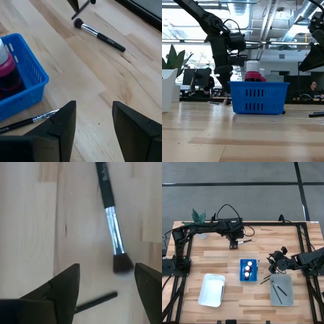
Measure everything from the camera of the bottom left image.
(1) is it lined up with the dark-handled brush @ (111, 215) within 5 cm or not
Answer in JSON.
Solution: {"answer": true}
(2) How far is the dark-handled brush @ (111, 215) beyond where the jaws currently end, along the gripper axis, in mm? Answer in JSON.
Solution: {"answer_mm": 48}
